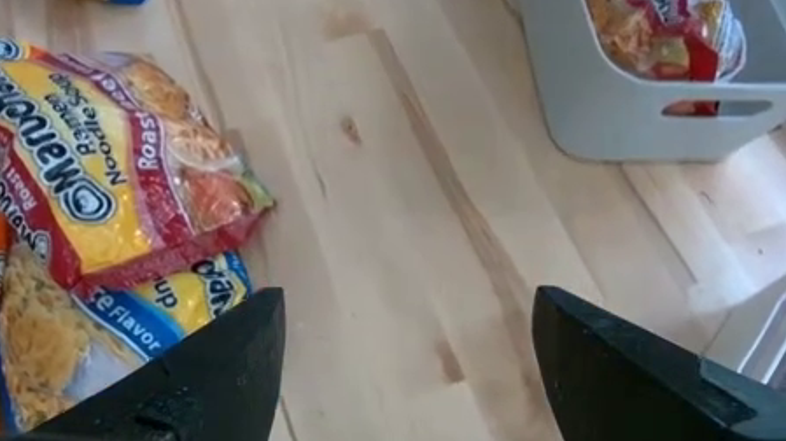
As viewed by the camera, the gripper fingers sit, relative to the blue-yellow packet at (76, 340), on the right.
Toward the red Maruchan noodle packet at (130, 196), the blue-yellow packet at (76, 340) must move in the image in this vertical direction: up.
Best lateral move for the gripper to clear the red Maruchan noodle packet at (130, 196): right.
